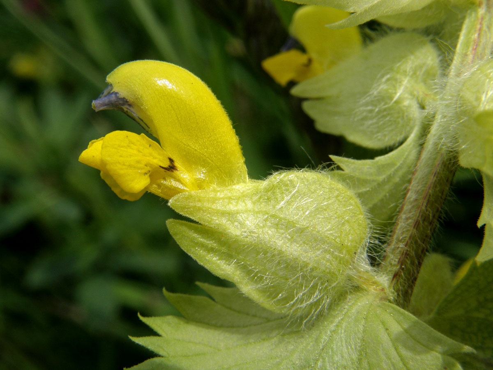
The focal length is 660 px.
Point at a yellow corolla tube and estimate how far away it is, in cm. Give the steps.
Position in the image: (175, 131)
Opposite edges: (98, 98), (246, 178)
Apparent size = √((246 − 98)² + (178 − 98)²) = 168 px
Physical size ≈ 1.2 cm
Distance from the camera = focal length × physical size ÷ apparent size = 660 × 1.2 ÷ 168 = 4.7 cm
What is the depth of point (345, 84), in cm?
5.9
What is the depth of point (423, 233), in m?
0.049
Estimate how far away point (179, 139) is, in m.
0.049
